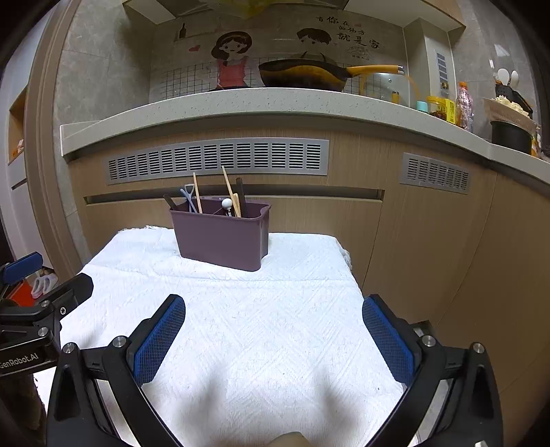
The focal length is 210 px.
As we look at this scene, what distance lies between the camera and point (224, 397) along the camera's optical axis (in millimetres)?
169

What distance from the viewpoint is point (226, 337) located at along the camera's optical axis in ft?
0.81

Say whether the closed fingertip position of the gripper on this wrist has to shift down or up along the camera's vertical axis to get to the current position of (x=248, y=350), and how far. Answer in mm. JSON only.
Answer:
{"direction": "down", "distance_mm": 107}

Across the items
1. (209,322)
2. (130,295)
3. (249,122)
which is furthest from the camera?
(249,122)

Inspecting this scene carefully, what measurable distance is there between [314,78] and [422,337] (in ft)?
2.17

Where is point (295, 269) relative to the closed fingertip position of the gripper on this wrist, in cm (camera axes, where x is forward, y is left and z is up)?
(25.0, -3.8, -3.0)

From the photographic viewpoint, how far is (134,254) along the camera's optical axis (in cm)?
40.5

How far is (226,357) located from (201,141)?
41.4 cm

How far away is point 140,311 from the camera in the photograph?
26.7cm

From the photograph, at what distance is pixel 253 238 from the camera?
1.136ft

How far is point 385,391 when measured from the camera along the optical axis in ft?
0.54

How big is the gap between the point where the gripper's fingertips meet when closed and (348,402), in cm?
16.5

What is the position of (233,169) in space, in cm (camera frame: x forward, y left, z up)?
(44.3, 8.7, 13.9)

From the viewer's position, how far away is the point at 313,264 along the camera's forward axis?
39.2 centimetres

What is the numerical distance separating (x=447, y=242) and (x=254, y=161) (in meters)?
0.62

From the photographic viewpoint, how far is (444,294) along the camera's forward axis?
1.967 feet

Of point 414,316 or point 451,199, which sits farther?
point 414,316

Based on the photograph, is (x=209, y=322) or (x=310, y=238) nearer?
(x=209, y=322)

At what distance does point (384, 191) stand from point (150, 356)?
1.719 ft

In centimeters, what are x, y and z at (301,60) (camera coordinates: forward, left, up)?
(45.6, -8.0, 49.4)

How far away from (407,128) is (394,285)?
1.517 ft

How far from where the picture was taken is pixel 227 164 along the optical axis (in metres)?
0.44

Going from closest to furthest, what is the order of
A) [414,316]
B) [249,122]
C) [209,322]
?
[209,322]
[249,122]
[414,316]

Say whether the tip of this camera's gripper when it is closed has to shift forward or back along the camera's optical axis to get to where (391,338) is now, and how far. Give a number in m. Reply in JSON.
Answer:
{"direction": "back", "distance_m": 0.057}

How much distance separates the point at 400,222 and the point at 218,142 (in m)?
0.49

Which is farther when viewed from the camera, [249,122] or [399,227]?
[399,227]

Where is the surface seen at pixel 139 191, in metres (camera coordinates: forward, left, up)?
(0.472, 0.357, 0.109)
